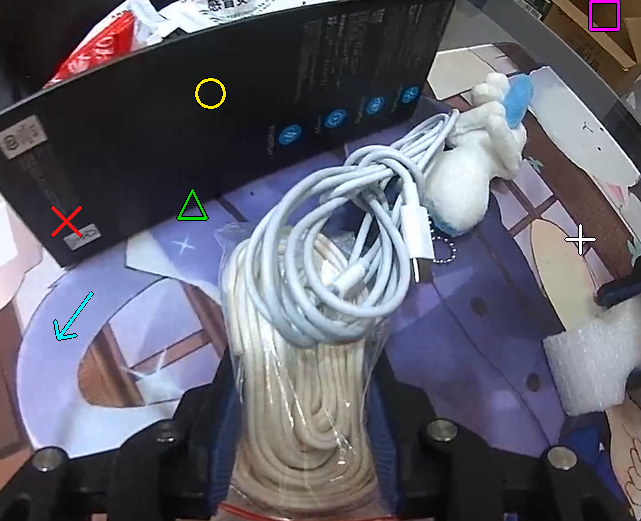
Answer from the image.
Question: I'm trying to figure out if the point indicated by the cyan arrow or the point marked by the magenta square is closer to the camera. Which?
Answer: The point indicated by the cyan arrow.

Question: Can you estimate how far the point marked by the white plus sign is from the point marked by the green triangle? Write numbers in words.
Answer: Nineteen centimetres.

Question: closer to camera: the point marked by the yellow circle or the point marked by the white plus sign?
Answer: The point marked by the yellow circle.

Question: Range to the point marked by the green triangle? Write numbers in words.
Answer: Fifteen centimetres.

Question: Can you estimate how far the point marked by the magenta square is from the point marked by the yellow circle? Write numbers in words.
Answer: One hundred forty-nine centimetres.

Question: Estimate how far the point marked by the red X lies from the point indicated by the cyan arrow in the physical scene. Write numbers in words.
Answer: Four centimetres.

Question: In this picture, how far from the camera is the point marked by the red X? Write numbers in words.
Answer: Eleven centimetres.

